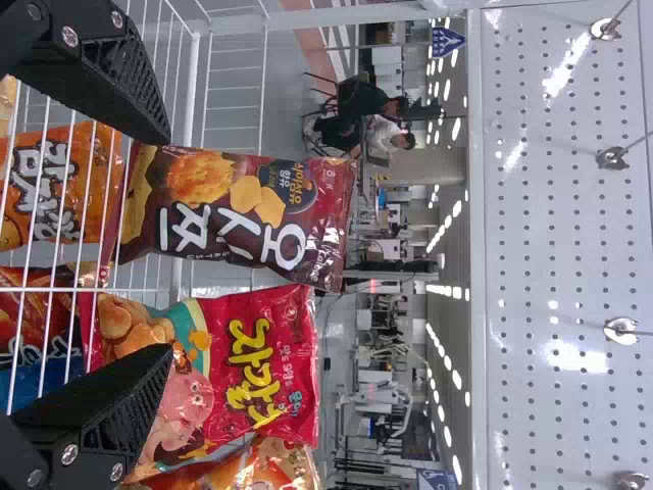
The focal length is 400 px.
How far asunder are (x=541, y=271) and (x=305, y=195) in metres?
0.26

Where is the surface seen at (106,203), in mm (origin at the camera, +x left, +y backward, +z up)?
(233, -415, 41)

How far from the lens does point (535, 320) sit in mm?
408

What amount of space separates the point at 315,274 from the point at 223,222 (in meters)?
0.11

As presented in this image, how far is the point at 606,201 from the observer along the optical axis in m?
0.41

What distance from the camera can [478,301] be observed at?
0.42 meters

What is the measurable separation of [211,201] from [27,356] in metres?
0.28

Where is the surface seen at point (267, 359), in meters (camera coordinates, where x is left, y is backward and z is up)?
(0.065, -0.412, -0.120)

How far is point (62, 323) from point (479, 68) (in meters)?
0.56

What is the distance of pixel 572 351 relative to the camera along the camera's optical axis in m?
0.40

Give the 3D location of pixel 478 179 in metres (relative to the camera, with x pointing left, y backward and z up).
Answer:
(-0.158, -0.431, 0.068)

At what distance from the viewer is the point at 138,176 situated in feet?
1.32

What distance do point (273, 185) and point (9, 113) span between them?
381 mm

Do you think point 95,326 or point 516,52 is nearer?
point 95,326

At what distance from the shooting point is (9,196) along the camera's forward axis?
45.7cm

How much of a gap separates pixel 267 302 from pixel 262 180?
0.423 feet

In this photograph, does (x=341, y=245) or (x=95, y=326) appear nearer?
(x=95, y=326)

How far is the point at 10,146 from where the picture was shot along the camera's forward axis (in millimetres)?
451

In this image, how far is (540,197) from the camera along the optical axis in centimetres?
42.0

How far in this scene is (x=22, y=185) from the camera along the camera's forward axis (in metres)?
0.46
